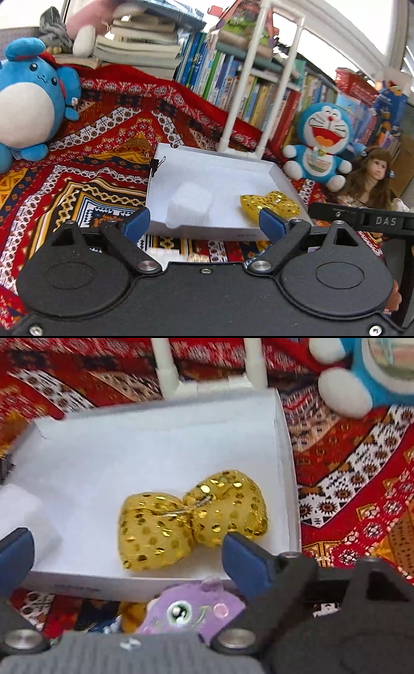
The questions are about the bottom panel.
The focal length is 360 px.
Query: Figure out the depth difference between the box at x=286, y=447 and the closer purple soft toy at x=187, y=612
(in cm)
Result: ~10.1cm
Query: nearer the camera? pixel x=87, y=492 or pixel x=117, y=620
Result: pixel x=117, y=620
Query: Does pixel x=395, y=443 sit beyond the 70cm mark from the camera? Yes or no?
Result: no
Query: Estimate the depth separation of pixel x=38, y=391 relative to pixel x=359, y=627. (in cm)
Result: ~35.3cm
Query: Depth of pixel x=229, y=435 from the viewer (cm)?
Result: ~36.8cm
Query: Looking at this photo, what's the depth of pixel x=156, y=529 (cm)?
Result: ~24.8cm
